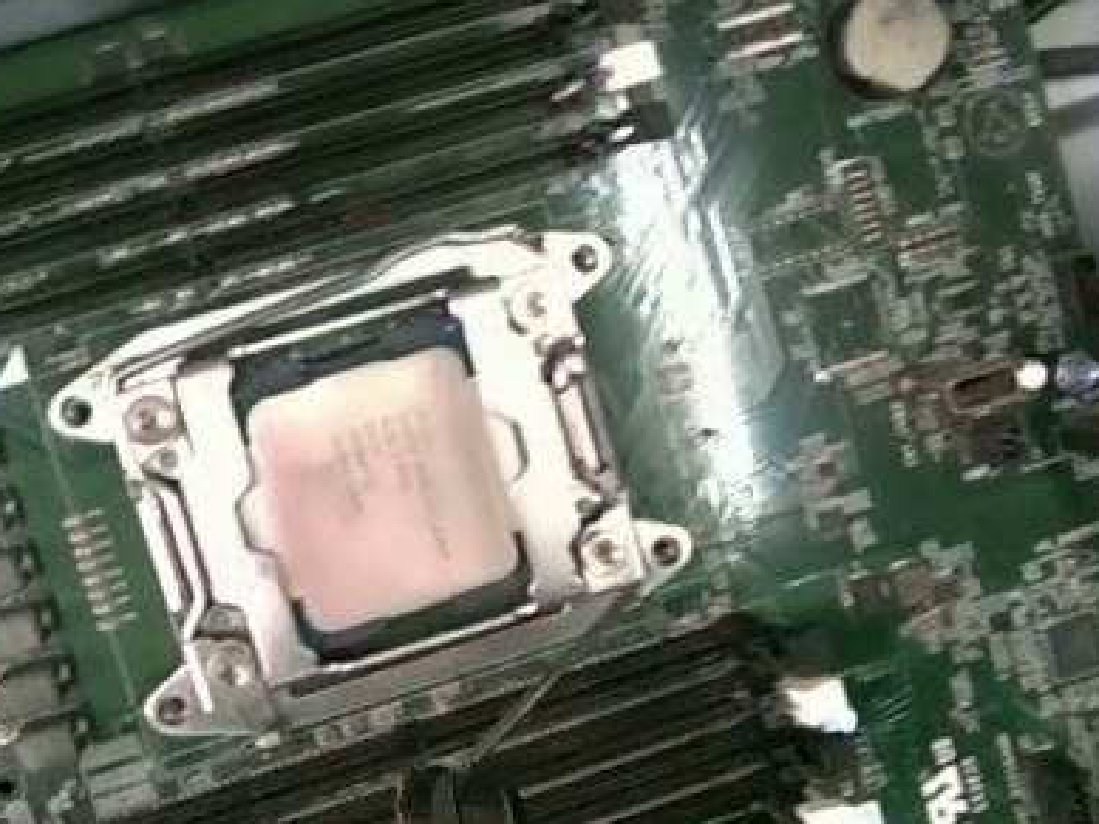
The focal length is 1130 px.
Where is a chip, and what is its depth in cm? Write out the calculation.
Position in the image: (380, 502)
Opposite edges: (250, 527), (496, 459)
Size in pixels = sqrt((496 - 250)^2 + (527 - 459)^2) = 255 px
True size ≈ 4.4 cm
Distance = focal length * true size / size in pixels = 1130 * 4.4 / 255 = 19.5 cm
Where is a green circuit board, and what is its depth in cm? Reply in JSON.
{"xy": [839, 259], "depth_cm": 21.0}
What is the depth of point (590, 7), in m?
0.188
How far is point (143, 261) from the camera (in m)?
0.195
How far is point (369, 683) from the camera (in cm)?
20.2
